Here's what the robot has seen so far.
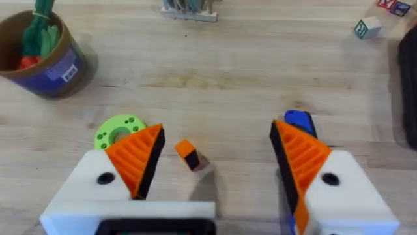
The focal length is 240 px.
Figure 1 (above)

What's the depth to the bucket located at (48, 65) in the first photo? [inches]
about 15 inches
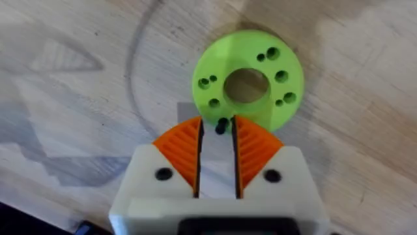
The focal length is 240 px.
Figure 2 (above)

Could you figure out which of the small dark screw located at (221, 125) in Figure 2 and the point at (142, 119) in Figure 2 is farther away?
the point at (142, 119) in Figure 2
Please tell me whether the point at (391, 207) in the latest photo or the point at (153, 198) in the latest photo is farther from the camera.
the point at (391, 207) in the latest photo
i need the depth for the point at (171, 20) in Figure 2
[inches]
about 8 inches
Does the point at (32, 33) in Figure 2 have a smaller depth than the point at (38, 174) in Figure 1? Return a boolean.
true
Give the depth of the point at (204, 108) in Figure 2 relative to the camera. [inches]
about 8 inches
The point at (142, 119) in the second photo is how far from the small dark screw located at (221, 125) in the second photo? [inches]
about 3 inches
